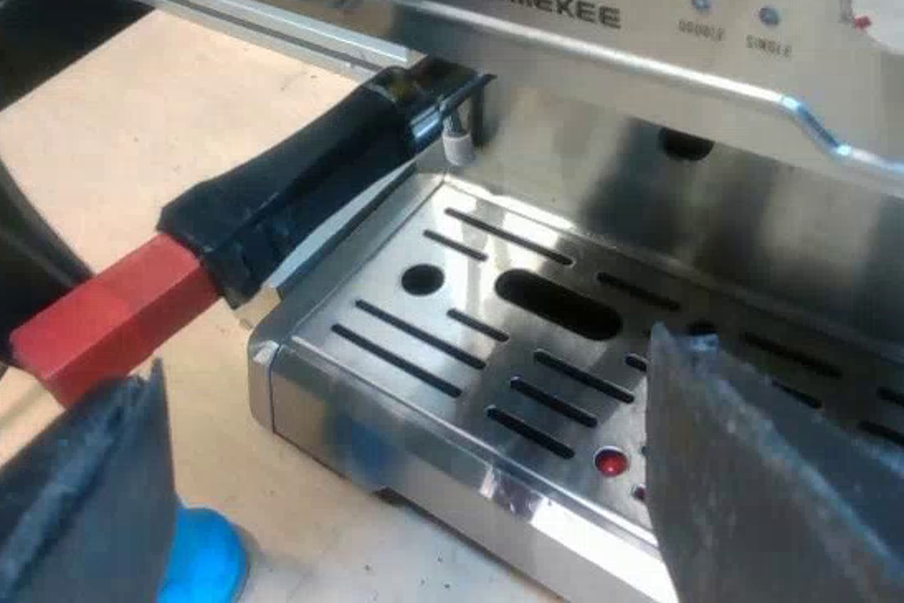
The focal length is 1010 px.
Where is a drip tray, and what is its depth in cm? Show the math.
Position in the image: (458, 360)
Edge pixels: (506, 558), (633, 260)
Span in pixels = √((633 - 506)² + (558 - 260)²) = 324 px
Actual span ≈ 12.9 cm
Distance from the camera = focal length · actual span / span in pixels = 1010 · 12.9 / 324 = 40.2 cm
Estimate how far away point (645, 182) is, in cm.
39.1
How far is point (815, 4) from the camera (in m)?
0.172
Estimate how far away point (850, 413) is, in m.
0.346
